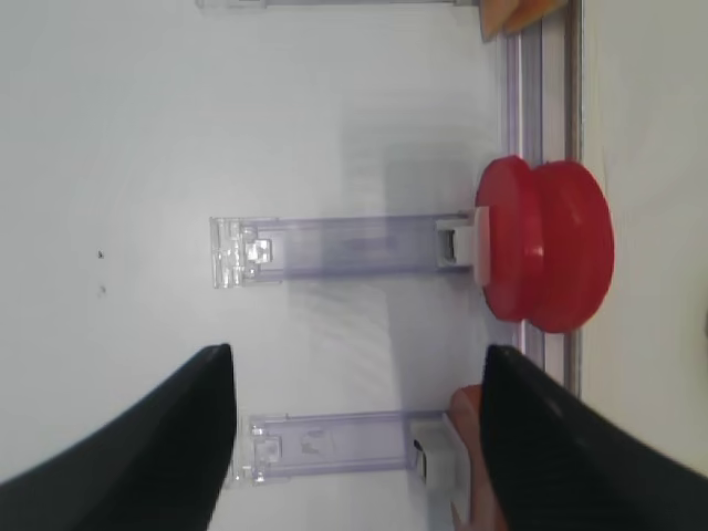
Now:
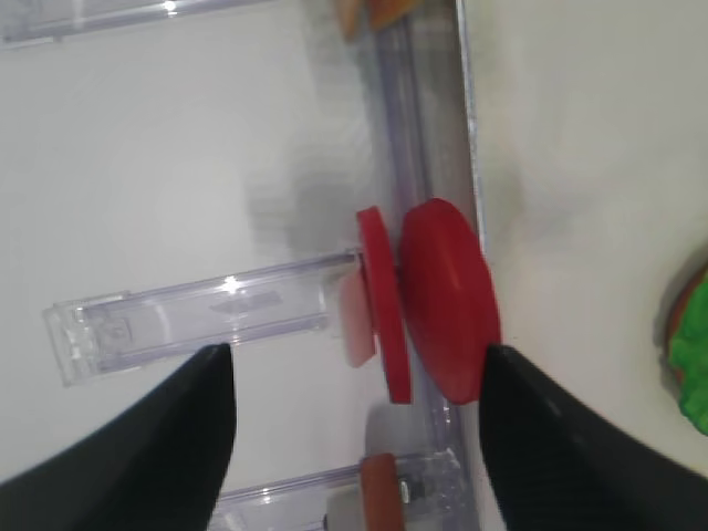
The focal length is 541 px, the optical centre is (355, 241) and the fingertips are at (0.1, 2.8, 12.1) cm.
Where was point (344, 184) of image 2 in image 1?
[464, 158]
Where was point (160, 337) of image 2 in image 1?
[294, 262]
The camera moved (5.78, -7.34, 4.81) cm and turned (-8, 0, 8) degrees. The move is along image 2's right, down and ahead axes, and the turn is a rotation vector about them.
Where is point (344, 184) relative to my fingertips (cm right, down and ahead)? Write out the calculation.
Match in image 1: (464, 158)
Lens distortion: small
Corrected for the turn = (464, 158) rotated by (8, 0, -8) degrees = (449, 64)
Shift in y = 64 - 184 = -120 px
Pixels from centre = 64 - 241 = -177 px
Depth = (focal length * move down - pixels from centre * move ahead) / shift = (541 * (-7.34) - (-177) * 4.81) / (-120) = (-3970.94 - (-851.37)) / (-120) = -3119.57 / (-120) = 26.0 cm
Right of the camera = (x - centre x) * depth / focal length = (344 - 355) * 26.0 / 541 = -0.5 cm
Down from the camera = (y - centre y) * depth / focal length = (184 - 241) * 26.0 / 541 = -2.7 cm
Offset = (right, down, depth) - fingertips = (-0.5, -2.7, 26.0) - (0.1, 2.8, 12.1) = (-0.6, -5.5, 13.9) cm
If I closed now, would that point be between the fingertips? no
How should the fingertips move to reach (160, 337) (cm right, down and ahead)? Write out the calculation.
Match in image 1: (294, 262)
Lens distortion: small
Corrected for the turn = (294, 262) rotated by (8, 0, -8) degrees = (292, 195)
Shift in y = 195 - 337 = -142 px
Pixels from centre = 195 - 241 = -46 px
Depth = (focal length * move down - pixels from centre * move ahead) / shift = (541 * (-7.34) - (-46) * 4.81) / (-142) = (-3970.94 - (-221.26)) / (-142) = -3749.68 / (-142) = 26.4 cm
Right of the camera = (x - centre x) * depth / focal length = (160 - 355) * 26.4 / 541 = -9.5 cm
Down from the camera = (y - centre y) * depth / focal length = (337 - 241) * 26.4 / 541 = 4.7 cm
Offset = (right, down, depth) - fingertips = (-9.5, 4.7, 26.4) - (0.1, 2.8, 12.1) = (-9.6, 1.9, 14.3) cm
If I closed now, would that point be between the fingertips? no
